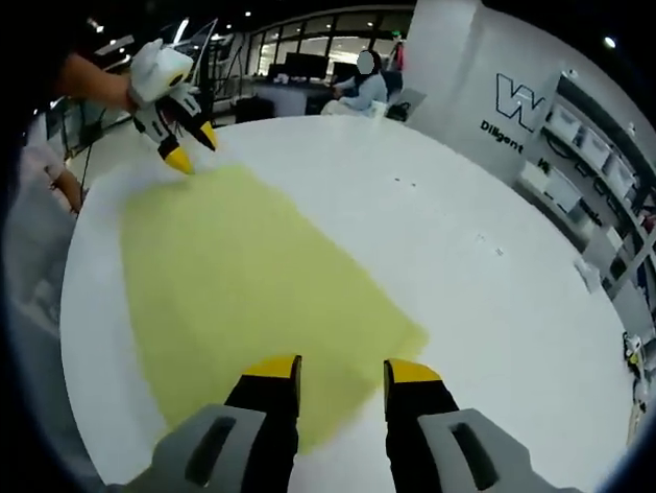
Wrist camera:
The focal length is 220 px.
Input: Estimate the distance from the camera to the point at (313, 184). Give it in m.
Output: ~0.327 metres
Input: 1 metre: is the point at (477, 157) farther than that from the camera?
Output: Yes
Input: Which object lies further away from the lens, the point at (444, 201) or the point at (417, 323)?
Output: The point at (444, 201)
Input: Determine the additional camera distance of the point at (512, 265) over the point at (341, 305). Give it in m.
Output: ~0.088 metres
